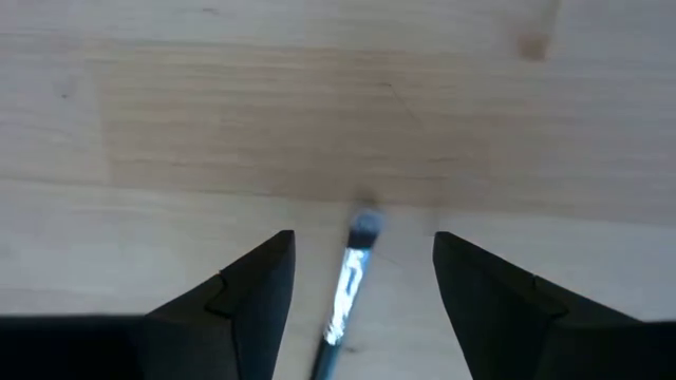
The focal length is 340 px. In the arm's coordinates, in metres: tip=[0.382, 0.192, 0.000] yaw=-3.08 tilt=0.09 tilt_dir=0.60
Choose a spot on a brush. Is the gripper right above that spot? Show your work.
Brush: pixel (343, 296)
Where the gripper would land: (369, 232)
Gap right in the picture ≈ -0.009 m
Gap up in the picture ≈ -0.026 m
Picture right, in the arm's axes = (cos(yaw), sin(yaw)) = (cos(-3.08), sin(-3.08)) = (-0.998, -0.062)
Picture up, in the arm's axes = (-sin(yaw), cos(yaw)) = (0.062, -0.998)
Move = gap right × picture right + gap up × picture up = -0.009 × (-0.998, -0.062) + (-0.026) × (0.062, -0.998) = (0.007, 0.027) m
Goal = tip + move = (0.382, 0.192) + (0.007, 0.027) = (0.389, 0.219) m
Length of the move = √(0.007² + 0.027²) = 0.028 m
Lined up (within 0.02 m)? 0.028 ≥ 0.02, so no
